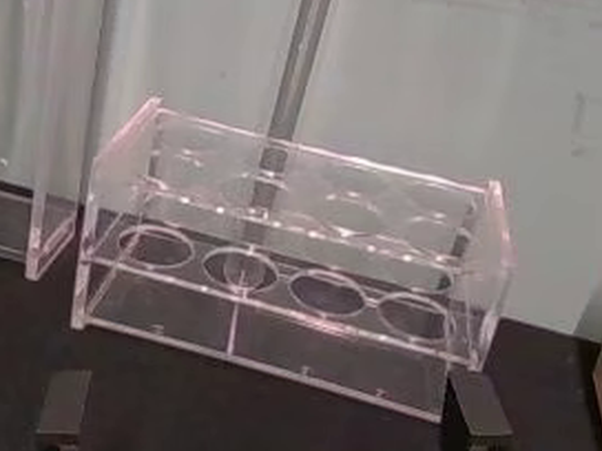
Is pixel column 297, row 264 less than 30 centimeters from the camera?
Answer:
No.
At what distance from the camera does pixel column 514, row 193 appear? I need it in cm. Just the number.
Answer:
39.3
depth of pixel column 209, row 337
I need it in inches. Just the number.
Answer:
13.9
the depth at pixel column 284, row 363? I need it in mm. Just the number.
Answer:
350
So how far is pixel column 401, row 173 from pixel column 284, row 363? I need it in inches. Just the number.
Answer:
3.9
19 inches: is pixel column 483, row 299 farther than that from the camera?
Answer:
No.
